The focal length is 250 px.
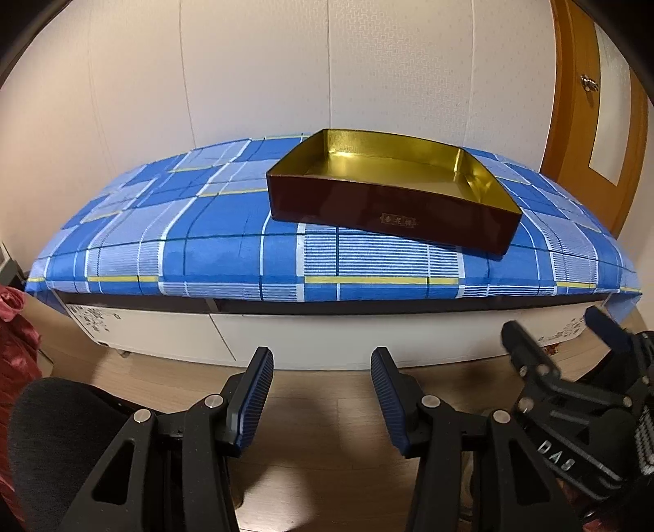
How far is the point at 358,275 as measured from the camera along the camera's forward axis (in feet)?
0.833

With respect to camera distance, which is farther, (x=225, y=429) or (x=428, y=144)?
(x=428, y=144)

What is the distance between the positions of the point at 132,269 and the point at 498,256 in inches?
18.24

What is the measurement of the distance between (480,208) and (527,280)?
0.135 m

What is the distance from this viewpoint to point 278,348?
1.410 feet

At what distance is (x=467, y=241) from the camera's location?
0.232 meters

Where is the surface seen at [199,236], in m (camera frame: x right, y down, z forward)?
(-0.141, -0.051, 0.266)

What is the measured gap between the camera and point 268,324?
1.249 feet

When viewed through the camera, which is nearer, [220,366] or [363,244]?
[363,244]

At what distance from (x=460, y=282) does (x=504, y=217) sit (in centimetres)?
8.7

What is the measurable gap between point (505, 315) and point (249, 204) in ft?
1.473

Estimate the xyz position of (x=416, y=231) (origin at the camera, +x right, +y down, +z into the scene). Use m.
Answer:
(0.096, -0.050, 0.241)

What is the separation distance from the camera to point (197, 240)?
0.265 metres

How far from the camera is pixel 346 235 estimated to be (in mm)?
258

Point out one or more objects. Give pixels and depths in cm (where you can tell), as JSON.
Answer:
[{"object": "box", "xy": [393, 205], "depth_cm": 22.7}, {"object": "low counter", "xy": [327, 336]}, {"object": "wooden floor", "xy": [327, 471]}, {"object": "blue plaid cloth", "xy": [204, 246], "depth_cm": 26.2}]

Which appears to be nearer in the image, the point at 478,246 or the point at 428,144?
the point at 478,246

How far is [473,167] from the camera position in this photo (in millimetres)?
338

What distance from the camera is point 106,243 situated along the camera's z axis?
0.277 meters
